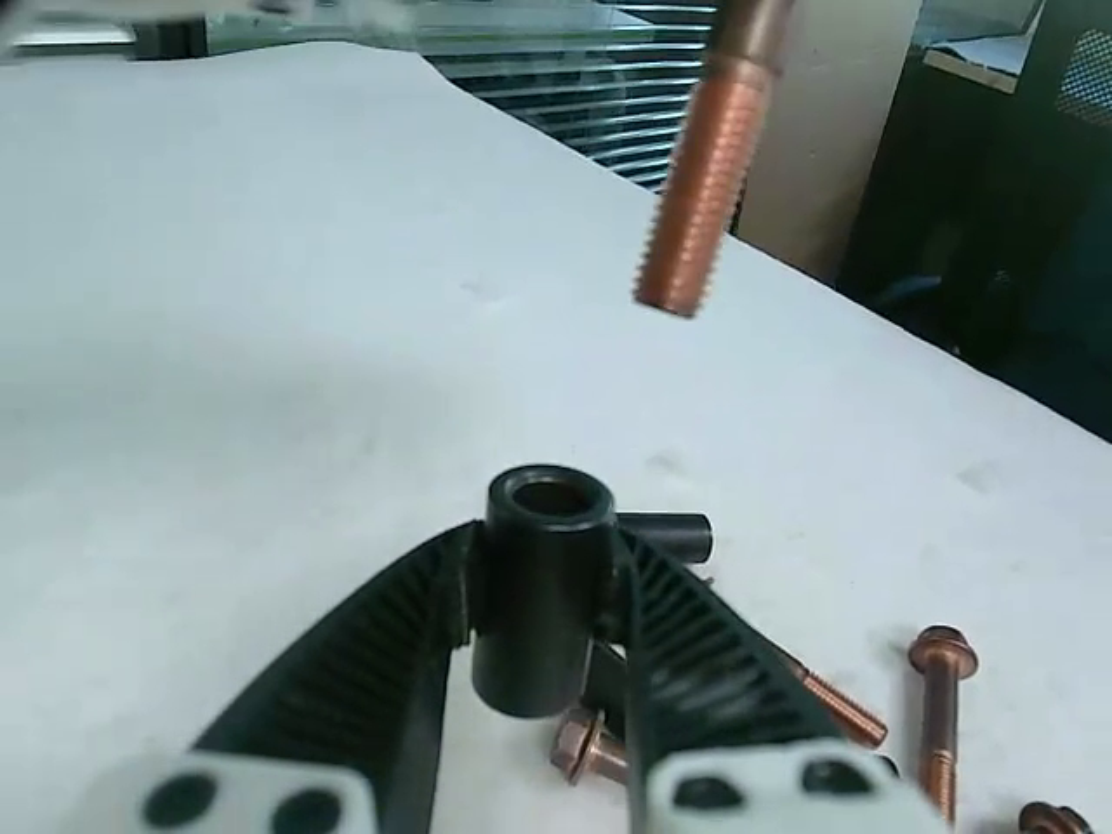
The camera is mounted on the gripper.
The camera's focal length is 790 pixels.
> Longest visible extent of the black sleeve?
I'd say 39 mm.
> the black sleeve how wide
Just about 20 mm.
